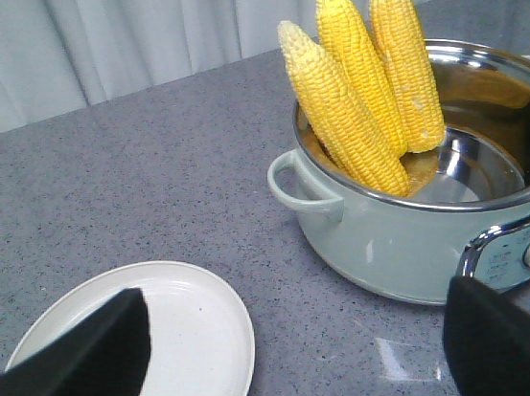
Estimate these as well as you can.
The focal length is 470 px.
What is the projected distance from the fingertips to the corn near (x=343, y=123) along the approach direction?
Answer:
about 0.274 metres
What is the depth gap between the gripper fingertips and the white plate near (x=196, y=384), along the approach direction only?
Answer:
about 0.193 metres
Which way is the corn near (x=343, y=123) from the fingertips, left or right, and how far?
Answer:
right: 0.041 metres
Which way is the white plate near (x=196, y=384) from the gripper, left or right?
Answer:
left
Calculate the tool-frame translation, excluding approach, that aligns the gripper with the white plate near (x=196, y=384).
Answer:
left: 0.077 metres; down: 0.206 metres
